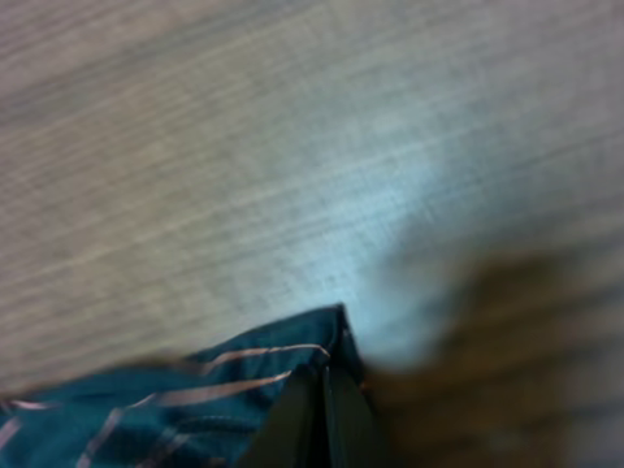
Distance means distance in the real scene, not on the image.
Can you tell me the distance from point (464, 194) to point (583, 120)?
0.030 meters

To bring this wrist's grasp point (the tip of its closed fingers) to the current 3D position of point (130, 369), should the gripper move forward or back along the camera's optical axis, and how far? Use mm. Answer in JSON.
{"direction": "forward", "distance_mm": 22}

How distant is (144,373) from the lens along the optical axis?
116 mm

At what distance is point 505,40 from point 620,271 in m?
0.058

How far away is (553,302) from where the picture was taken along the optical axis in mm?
91

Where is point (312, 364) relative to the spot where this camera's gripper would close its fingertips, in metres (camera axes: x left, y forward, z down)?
(0.001, 0.008, -0.002)

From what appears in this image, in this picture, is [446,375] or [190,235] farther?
[190,235]

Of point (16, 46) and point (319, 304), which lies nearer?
point (319, 304)

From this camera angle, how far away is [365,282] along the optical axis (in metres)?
0.102

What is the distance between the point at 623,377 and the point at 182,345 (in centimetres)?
10.3

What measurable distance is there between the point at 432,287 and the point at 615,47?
6.7 centimetres

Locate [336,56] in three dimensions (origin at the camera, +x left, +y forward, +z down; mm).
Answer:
(-6, 109, -46)

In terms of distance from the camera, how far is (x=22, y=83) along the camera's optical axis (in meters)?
0.136

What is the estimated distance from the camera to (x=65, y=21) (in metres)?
0.134

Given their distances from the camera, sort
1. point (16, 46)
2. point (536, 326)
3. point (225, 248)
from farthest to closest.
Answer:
point (16, 46), point (225, 248), point (536, 326)

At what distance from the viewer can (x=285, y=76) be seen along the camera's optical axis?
112mm

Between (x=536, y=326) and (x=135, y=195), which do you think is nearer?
(x=536, y=326)

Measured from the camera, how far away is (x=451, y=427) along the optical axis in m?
0.094

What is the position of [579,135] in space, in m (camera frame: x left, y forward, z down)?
(-0.059, 0.092, -0.022)

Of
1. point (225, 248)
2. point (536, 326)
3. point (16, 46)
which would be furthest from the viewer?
point (16, 46)

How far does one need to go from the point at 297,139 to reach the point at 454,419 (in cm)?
7.7

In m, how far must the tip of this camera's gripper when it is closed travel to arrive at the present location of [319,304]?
0.020

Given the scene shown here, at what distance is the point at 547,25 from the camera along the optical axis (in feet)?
0.314

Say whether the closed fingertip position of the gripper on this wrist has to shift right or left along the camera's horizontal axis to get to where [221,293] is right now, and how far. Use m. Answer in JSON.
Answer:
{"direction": "left", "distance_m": 0.025}

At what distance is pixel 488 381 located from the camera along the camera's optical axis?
93 millimetres

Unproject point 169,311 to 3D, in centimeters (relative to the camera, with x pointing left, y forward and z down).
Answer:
(3.9, 11.5, 2.1)

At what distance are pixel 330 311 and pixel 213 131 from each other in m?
0.058
